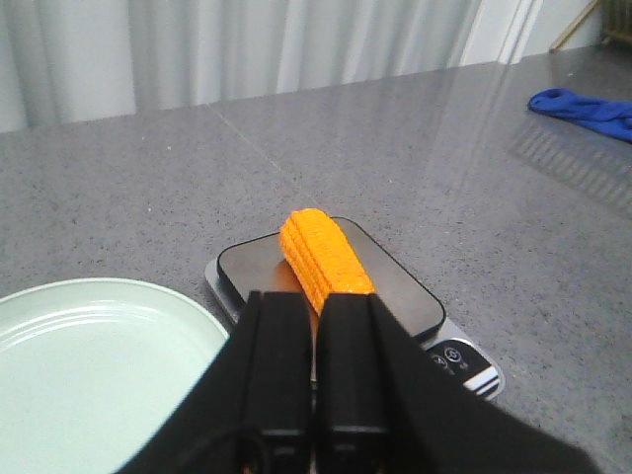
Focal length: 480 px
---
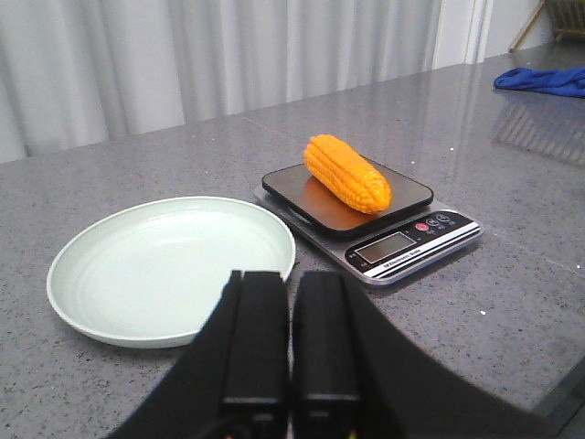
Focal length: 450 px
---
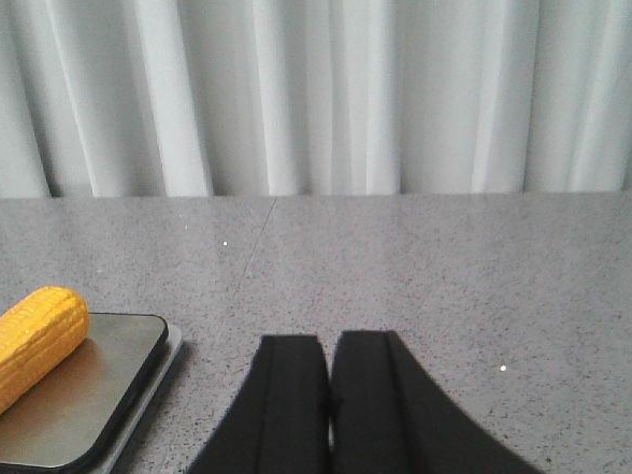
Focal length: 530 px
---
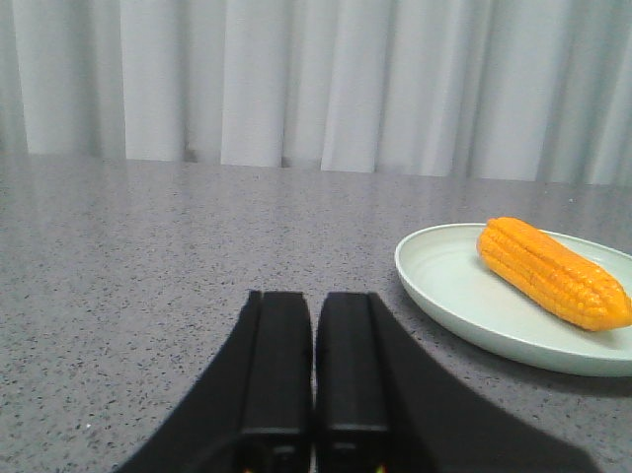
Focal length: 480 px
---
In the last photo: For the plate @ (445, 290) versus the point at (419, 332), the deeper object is the plate @ (445, 290).
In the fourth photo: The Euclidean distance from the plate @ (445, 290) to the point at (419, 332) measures 61 millimeters.
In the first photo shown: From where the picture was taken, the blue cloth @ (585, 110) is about 852 millimeters away.
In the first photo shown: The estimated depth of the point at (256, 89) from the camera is 707 millimeters.
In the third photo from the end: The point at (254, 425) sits 73 millimeters from the camera.
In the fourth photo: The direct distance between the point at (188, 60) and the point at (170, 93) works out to 53 millimeters.
